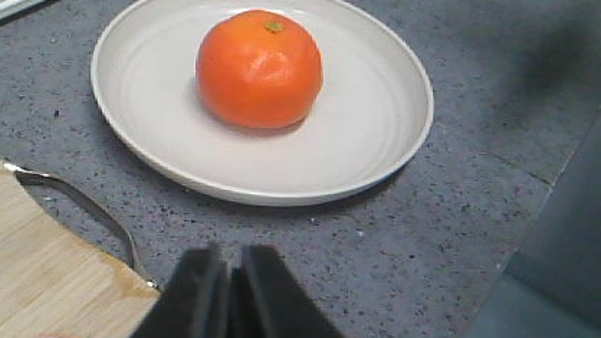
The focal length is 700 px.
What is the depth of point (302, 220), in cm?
36.8
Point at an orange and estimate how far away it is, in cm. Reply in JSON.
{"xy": [258, 64], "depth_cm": 38.3}
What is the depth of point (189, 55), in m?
0.46
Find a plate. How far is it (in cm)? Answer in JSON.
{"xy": [365, 125], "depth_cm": 42.2}
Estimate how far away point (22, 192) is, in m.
0.34
